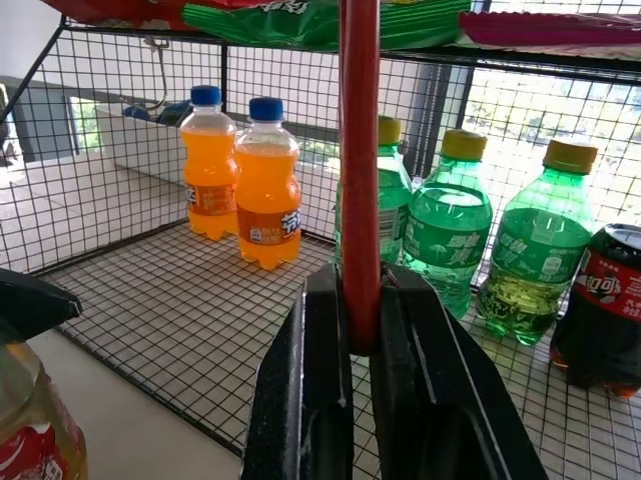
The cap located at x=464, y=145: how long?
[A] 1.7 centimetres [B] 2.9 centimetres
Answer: B
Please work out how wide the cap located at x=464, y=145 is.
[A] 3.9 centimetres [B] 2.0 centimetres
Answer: B
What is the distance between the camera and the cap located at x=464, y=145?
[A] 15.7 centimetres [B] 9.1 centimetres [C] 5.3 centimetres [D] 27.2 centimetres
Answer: D
